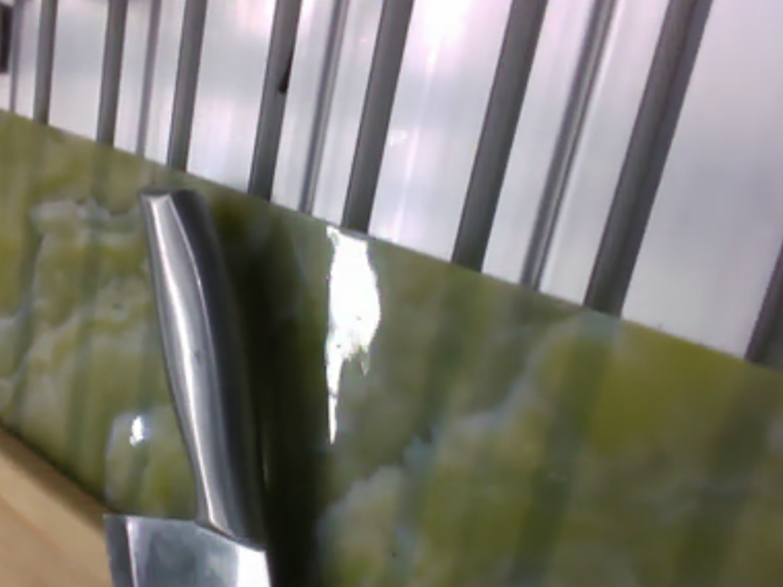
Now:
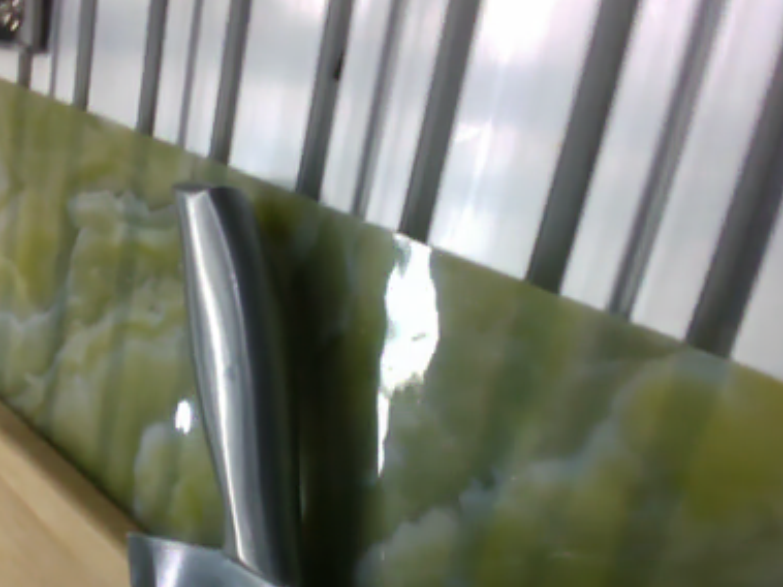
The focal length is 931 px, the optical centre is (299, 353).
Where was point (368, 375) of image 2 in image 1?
[318, 353]
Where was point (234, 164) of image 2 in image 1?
[191, 170]
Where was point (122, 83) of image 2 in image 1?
[80, 100]
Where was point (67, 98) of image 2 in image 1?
[27, 113]
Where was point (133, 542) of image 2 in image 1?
[109, 522]
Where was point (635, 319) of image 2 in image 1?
[542, 290]
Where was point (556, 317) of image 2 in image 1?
[478, 291]
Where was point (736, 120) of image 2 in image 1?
[616, 121]
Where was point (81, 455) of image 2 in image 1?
[52, 449]
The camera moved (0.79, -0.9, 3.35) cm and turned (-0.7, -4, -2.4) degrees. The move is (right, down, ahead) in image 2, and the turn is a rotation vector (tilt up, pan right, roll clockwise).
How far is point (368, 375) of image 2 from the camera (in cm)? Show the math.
Same point in image 1: (318, 353)
Lens distortion: small
Without the rotation = (318, 353) rotated by (0.7, 4, 2.4) degrees = (383, 344)
Parallax in y = 344 - 375 = -31 px
Pixels from centre = 344 - 353 = -9 px
Depth = (focal length * move down - pixels from centre * move ahead) / parallax = (931 * (-0.9) - (-9) * 3.35) / (-31) = (-837.9 - (-30.15)) / (-31) = -807.75 / (-31) = 26.1 cm
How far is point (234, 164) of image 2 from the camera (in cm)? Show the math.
Same point in image 1: (191, 170)
Lens distortion: small
Without the rotation = (191, 170) rotated by (0.7, 4, 2.4) degrees = (264, 156)
Parallax in x = 264 - 234 = 30 px
Pixels from centre = 264 - 299 = -35 px
Depth = (focal length * move right - pixels from centre * move ahead) / parallax = (931 * 0.79 - (-35) * 3.35) / 30 = (735.49 - (-117.25)) / 30 = 852.74 / 30 = 28.4 cm
